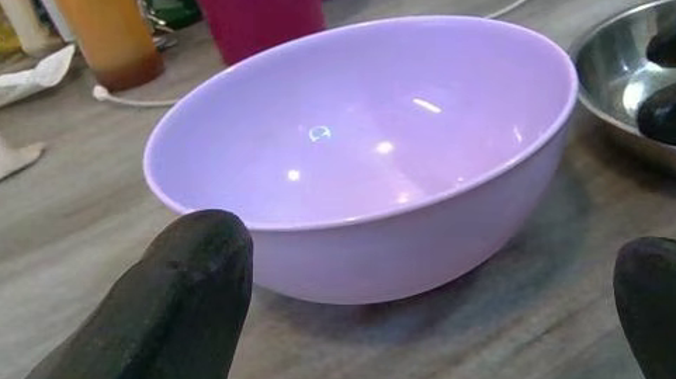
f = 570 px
How wide does the hand have to open to take the lilac bowl?
[A] 0.113 m [B] 0.455 m [C] 0.227 m [D] 0.912 m
-> [A]
From the camera, how far is the lilac bowl?
[A] 0.548 m [B] 0.804 m [C] 0.374 m [D] 0.255 m
-> [D]
